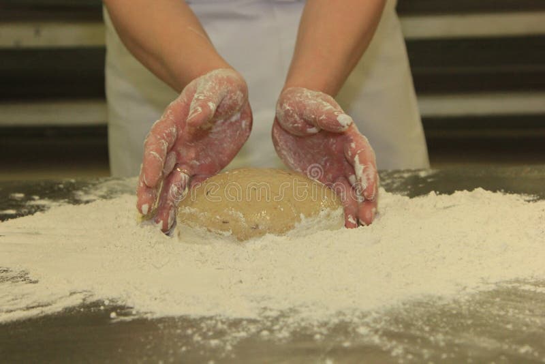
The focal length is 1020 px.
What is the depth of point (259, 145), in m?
1.59
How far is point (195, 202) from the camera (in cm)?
120.4
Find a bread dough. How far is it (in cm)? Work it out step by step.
Position in the image: (258, 205)
Edges: (178, 209), (340, 202)
Span in the image = sqrt((340 - 178)**2 + (209 - 202)**2) = 162 px
Actual span ~ 19.0 cm
Depth = focal length * actual span / span in the image = 1020 * 19.0 / 162 = 119.6 cm
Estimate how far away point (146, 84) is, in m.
1.63
